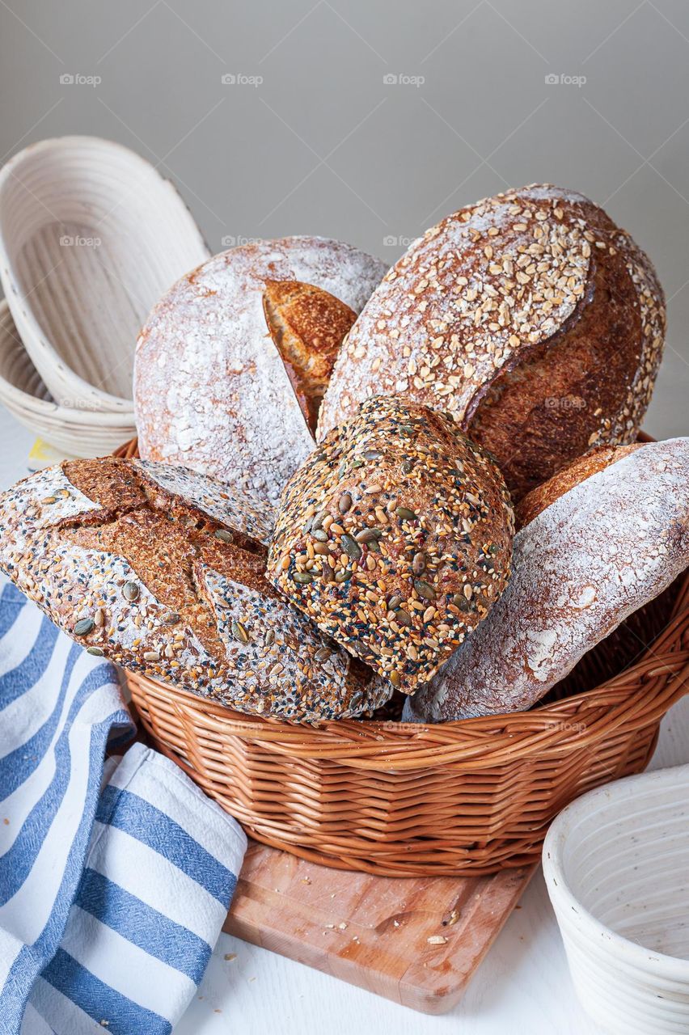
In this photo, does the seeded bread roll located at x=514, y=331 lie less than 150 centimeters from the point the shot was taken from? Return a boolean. true
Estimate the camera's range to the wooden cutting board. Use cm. 84.0 centimeters
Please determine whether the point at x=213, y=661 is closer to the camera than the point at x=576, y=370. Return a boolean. true
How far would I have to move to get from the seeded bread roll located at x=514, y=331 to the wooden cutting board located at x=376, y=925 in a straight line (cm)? 34.9 centimeters
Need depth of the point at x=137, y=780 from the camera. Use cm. 88.8 centimeters
